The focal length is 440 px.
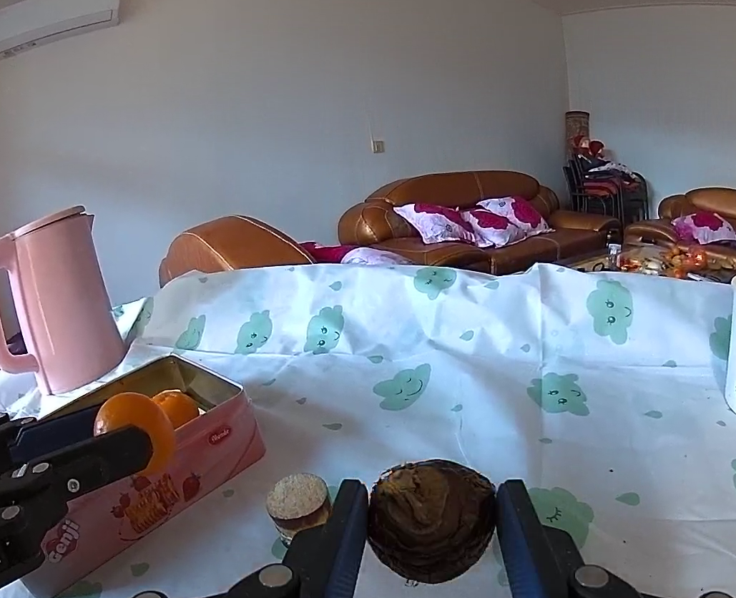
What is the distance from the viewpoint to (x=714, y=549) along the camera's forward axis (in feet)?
0.444

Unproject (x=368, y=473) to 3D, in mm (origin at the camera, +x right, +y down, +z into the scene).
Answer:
(-1, 103, 247)

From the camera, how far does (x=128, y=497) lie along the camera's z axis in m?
0.207

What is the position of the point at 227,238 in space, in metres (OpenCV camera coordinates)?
(-0.494, -0.224, 1.490)

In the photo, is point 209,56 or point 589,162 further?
point 589,162

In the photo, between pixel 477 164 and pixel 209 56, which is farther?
pixel 477 164

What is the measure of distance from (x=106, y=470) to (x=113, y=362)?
44.4cm

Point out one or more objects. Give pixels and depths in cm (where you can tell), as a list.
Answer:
- pink kettle (48, 302)
- dark brown fruit (428, 520): 10.2 cm
- tin box (187, 452): 23.7 cm
- cloth (566, 430): 25.3 cm

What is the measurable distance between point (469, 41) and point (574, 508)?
155.88 inches

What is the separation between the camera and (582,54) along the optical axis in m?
3.804

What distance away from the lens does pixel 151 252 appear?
2310 millimetres

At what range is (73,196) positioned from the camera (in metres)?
1.986

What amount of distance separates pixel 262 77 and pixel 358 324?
258.6 centimetres

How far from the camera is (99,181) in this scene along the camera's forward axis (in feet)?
6.773

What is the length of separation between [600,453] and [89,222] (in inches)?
23.88

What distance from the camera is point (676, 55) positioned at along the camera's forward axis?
2.968m

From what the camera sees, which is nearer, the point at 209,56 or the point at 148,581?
the point at 148,581

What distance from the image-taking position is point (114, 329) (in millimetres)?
519
